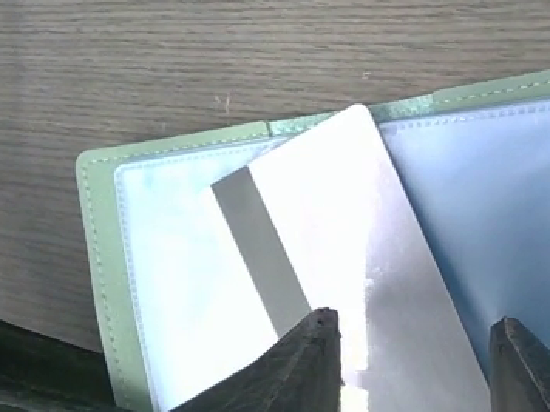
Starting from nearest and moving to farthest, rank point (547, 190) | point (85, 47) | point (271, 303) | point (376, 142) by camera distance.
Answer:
1. point (547, 190)
2. point (376, 142)
3. point (271, 303)
4. point (85, 47)

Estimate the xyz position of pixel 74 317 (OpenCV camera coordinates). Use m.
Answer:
(-0.064, 0.038, 0.240)

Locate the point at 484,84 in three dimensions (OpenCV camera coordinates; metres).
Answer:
(0.047, -0.028, 0.147)

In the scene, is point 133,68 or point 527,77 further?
point 133,68

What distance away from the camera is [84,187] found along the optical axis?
214 mm

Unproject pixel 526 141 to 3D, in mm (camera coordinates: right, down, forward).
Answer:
(52, -14, 134)

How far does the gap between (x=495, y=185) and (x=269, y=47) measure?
74 millimetres

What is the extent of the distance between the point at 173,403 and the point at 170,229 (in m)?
0.05

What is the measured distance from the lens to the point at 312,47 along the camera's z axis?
174 mm

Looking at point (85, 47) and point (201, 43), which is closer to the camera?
point (201, 43)

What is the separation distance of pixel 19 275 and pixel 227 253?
0.335 feet

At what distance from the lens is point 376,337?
0.16m

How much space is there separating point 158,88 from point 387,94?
74mm

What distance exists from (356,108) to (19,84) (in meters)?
0.13

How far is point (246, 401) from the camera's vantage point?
0.317ft

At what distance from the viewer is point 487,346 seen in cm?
14.4

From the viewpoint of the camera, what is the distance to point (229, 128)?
0.19 metres

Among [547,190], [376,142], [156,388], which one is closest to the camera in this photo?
[547,190]

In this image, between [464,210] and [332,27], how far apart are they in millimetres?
59

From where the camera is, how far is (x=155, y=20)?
0.674 ft

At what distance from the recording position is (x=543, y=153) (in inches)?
5.18

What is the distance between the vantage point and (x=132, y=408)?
20.6cm

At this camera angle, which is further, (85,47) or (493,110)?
(85,47)
